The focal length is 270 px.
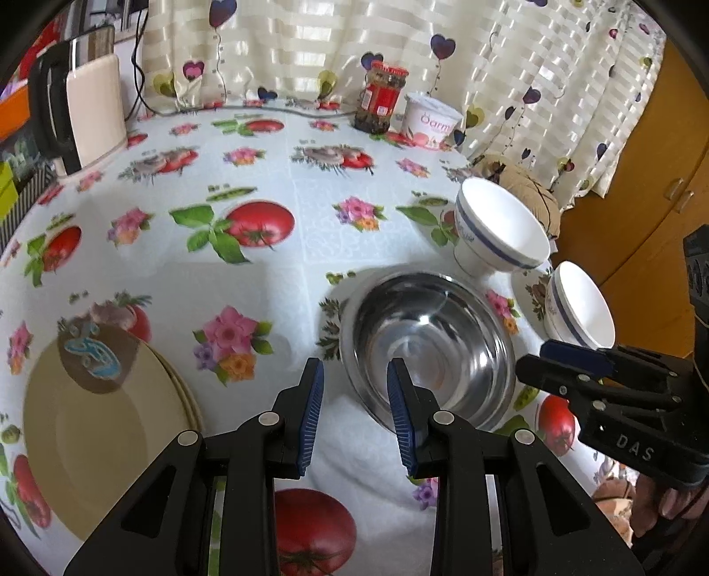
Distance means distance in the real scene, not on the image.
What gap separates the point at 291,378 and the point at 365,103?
43.8 centimetres

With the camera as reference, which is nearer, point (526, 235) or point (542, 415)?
point (542, 415)

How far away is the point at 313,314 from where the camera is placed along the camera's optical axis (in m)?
0.20

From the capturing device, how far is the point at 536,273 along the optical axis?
306mm

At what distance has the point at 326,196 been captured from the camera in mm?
280

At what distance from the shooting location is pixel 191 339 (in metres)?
0.16

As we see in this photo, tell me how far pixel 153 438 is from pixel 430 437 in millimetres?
138

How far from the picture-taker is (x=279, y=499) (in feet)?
0.41

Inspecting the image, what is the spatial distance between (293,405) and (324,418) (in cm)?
8.2

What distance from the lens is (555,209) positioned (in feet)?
1.90

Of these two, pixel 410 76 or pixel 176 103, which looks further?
pixel 410 76

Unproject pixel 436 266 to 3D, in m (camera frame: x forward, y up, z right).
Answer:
(0.258, 0.031, 0.083)

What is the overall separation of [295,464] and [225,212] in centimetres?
23.8

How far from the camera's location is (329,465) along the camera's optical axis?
143 mm

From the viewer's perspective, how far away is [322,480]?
13.7 cm

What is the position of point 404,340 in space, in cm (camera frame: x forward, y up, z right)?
(18.7, -3.0, 3.6)

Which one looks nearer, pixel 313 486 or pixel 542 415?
pixel 313 486

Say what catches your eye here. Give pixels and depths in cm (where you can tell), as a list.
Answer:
- red jar [380,98]: 35.8 cm
- yogurt tub [431,120]: 39.0 cm
- white blue-banded bowl [501,230]
- kettle [79,114]
